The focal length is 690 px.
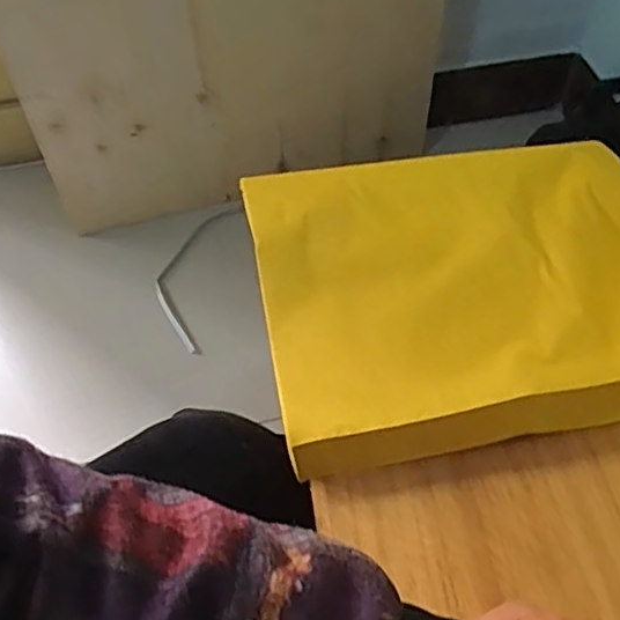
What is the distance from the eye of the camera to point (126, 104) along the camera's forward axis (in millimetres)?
953

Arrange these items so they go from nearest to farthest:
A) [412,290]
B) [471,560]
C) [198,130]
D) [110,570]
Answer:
[110,570] → [471,560] → [412,290] → [198,130]

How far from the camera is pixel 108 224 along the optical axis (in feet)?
3.65

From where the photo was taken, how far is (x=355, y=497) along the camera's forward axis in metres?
0.42

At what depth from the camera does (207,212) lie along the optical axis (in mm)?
1113

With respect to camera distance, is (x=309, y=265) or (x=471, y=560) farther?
(x=309, y=265)

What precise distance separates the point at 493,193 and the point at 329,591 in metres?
0.34

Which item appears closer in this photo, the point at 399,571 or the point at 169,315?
the point at 399,571

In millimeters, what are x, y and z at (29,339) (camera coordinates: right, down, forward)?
(-418, 44, 1056)

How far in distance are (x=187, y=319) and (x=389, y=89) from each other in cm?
50.4

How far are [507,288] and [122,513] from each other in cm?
30.1

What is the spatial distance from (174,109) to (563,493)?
766 millimetres

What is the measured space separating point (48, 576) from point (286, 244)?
11.36 inches

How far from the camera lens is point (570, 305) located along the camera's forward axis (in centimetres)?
46.6

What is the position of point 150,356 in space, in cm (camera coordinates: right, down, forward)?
(-22.7, 6.7, 100.6)

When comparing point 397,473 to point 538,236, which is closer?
point 397,473

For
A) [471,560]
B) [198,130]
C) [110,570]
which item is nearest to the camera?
[110,570]

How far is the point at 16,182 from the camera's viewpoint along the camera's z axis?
110.9 centimetres

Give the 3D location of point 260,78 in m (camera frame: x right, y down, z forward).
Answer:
(-0.078, -0.370, 1.103)

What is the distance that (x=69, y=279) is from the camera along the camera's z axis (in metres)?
1.10

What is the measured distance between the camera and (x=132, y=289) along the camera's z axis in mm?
1070

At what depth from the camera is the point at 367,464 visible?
0.43 m

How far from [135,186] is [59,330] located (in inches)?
9.69
